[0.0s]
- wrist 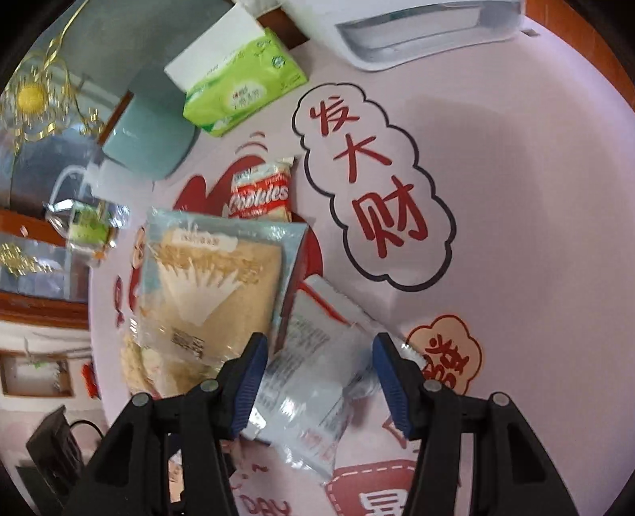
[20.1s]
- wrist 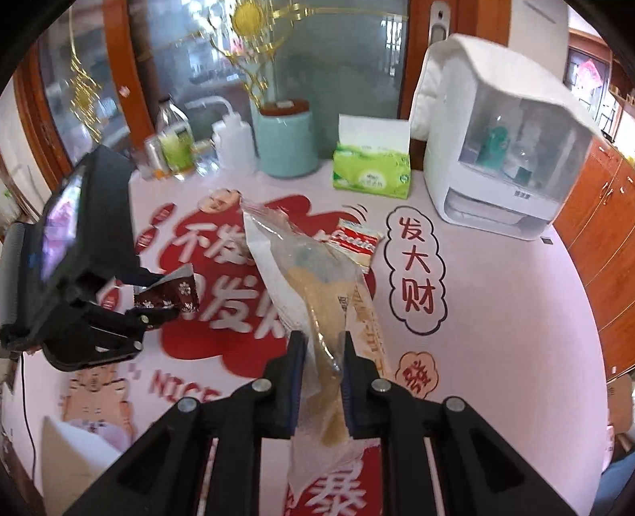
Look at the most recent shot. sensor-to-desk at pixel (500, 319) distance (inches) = 9.7
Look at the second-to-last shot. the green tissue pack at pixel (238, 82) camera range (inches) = 7.7
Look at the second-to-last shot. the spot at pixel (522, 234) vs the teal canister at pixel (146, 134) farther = teal canister at pixel (146, 134)
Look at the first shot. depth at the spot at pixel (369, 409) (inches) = 5.3
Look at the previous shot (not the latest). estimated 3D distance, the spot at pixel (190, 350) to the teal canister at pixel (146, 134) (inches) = 10.7
